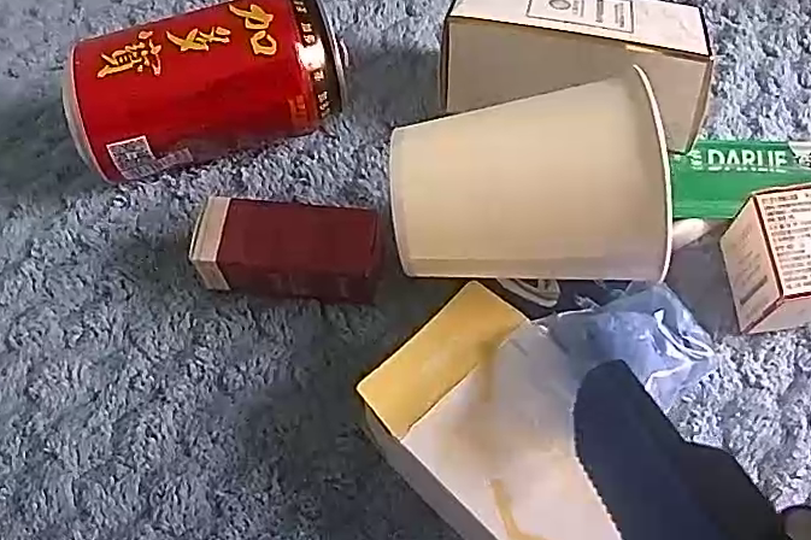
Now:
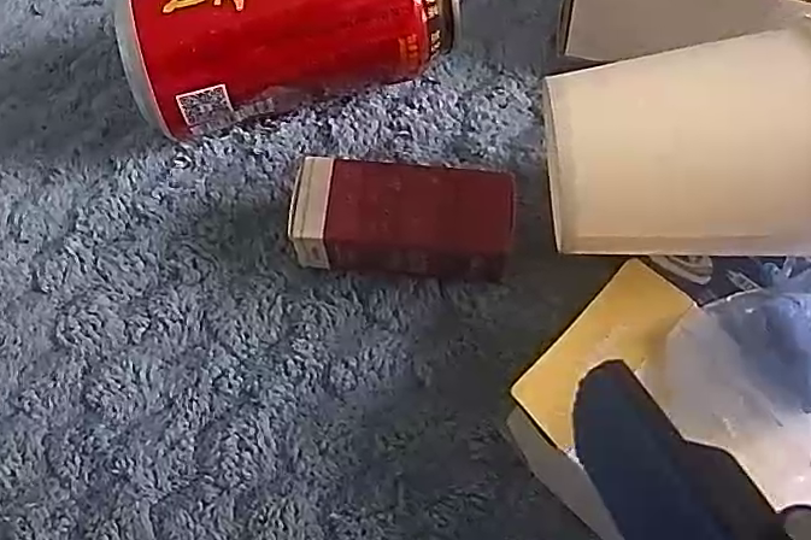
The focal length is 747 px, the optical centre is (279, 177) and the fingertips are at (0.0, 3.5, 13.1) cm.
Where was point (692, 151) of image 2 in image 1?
[505, 186]
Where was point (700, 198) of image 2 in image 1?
[515, 228]
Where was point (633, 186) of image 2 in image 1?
[454, 218]
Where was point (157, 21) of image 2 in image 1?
[92, 84]
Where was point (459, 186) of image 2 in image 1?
[332, 221]
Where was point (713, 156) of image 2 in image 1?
[524, 189]
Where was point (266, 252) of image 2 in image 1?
[181, 276]
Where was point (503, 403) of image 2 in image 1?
[357, 402]
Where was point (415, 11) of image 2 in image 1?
[303, 76]
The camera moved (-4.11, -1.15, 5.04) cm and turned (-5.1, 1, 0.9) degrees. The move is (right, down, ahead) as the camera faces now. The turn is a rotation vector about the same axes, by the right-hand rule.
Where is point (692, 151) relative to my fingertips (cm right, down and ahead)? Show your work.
Match in image 1: (505, 186)
Lens distortion: too large to triangulate
Estimated depth ≈ 17.0 cm
Right of the camera ≈ 10.6 cm
Down from the camera ≈ -0.7 cm
From the fingertips = (right, down, depth) - fingertips = (10.6, -0.7, 17.0) - (0.0, 3.5, 13.1) = (10.6, -4.2, 3.9) cm
Would closing now pinch that exact spot? no
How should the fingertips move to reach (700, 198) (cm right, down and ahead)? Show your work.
Match in image 1: (515, 228)
Lens distortion: too large to triangulate
Estimated depth ≈ 17.2 cm
Right of the camera ≈ 11.0 cm
Down from the camera ≈ 0.5 cm
From the fingertips = (right, down, depth) - fingertips = (11.0, 0.5, 17.2) - (0.0, 3.5, 13.1) = (11.0, -3.0, 4.1) cm
Would closing now pinch that exact spot? no
